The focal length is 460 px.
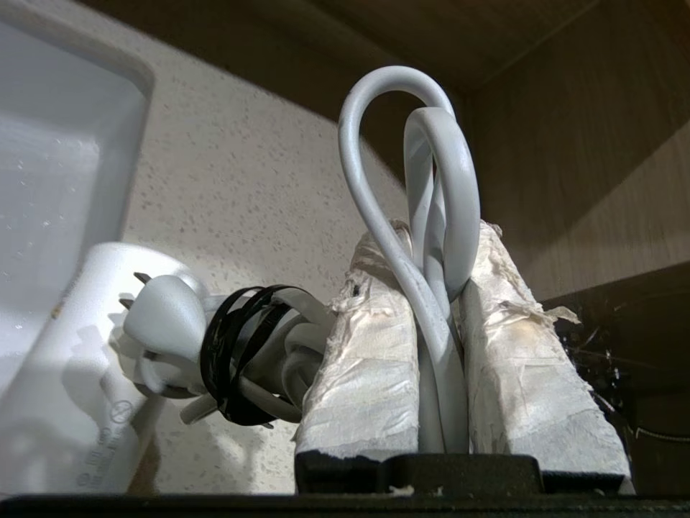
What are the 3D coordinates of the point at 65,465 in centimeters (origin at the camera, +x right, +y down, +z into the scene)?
(-14.2, 10.5, 24.9)

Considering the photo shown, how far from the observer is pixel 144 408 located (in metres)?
0.272

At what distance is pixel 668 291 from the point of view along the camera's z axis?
331 millimetres

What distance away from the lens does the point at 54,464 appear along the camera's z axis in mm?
247

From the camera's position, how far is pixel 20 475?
9.50 inches

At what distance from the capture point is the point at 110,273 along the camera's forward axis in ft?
0.934

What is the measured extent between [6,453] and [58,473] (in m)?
0.025

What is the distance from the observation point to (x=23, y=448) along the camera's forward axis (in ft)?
0.806

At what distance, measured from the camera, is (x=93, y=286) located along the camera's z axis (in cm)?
28.4

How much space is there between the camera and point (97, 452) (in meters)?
0.258

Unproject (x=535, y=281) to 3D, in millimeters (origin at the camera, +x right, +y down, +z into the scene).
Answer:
(162, 19, 379)

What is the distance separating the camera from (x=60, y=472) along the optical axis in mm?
247

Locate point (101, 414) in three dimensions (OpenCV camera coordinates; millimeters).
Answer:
(-131, 84, 263)
